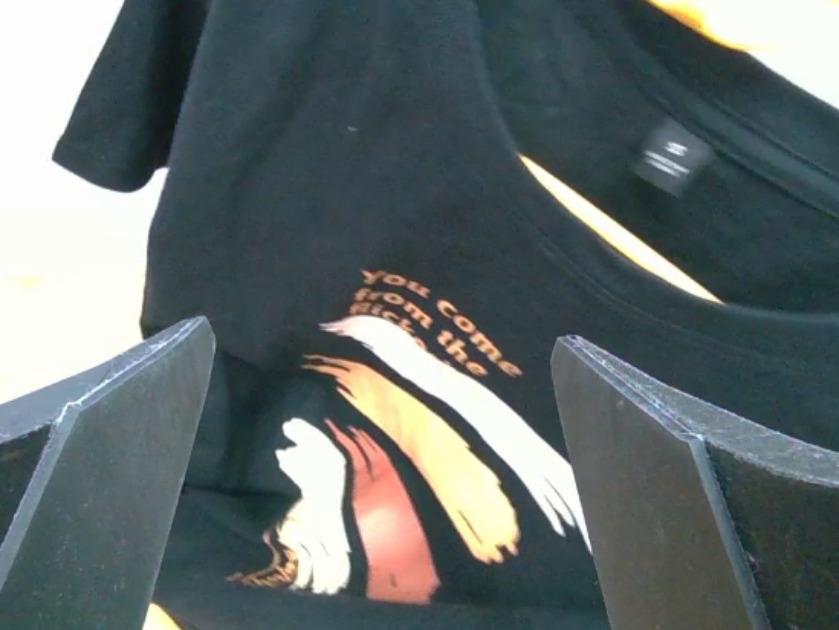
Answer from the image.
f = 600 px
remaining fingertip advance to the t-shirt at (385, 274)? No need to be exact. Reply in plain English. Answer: 90 mm along the approach axis.
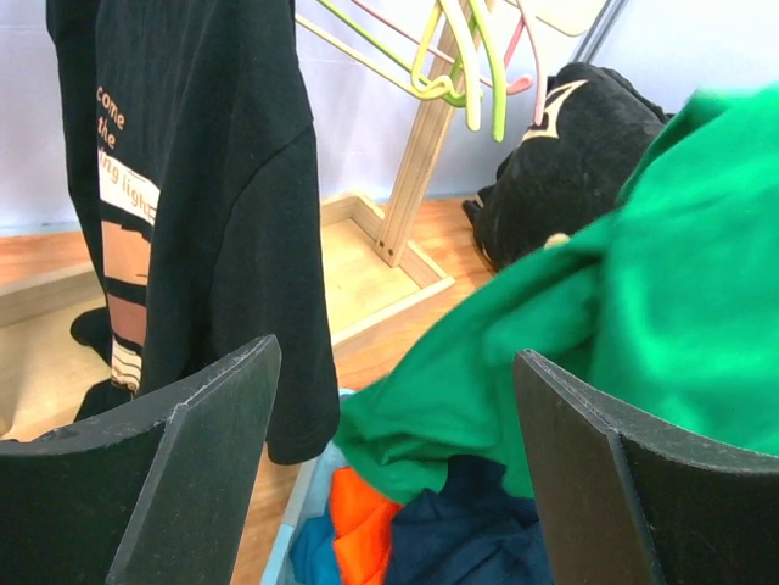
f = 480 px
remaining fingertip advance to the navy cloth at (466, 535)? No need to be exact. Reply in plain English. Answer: 8 mm along the approach axis.
